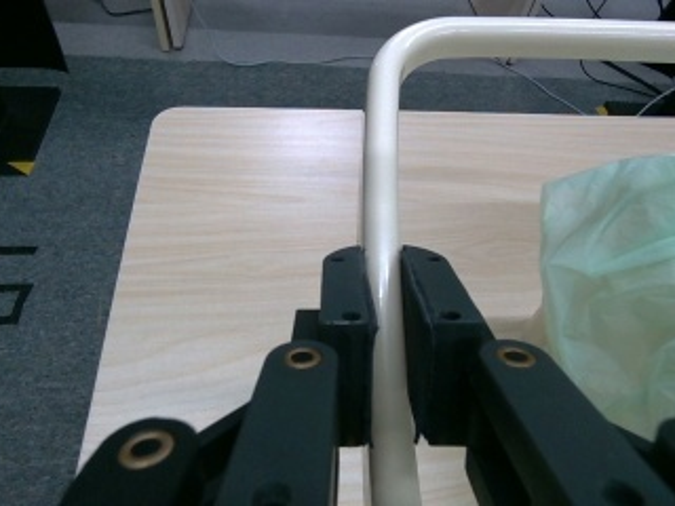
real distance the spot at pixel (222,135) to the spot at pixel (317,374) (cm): 36.1
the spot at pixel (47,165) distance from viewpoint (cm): 118.0
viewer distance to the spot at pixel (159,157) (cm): 37.3
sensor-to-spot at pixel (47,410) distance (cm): 84.5
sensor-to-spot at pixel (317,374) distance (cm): 6.7
